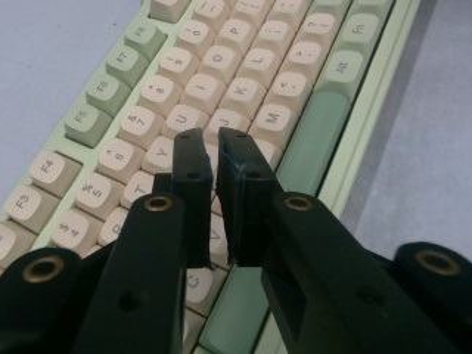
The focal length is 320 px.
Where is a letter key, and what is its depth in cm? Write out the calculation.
Pixel: (202, 93)
Edge pixels: (188, 86), (218, 101)
Size in the image = √((218 − 188)² + (101 − 86)²) = 34 px
Actual size ≈ 1.6 cm
Depth = focal length × actual size ÷ size in the image = 320 × 1.6 ÷ 34 = 15.1 cm
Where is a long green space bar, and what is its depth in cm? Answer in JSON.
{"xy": [310, 145], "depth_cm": 13.1}
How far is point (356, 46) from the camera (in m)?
0.146
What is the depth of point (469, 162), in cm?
13.9
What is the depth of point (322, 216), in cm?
7.3
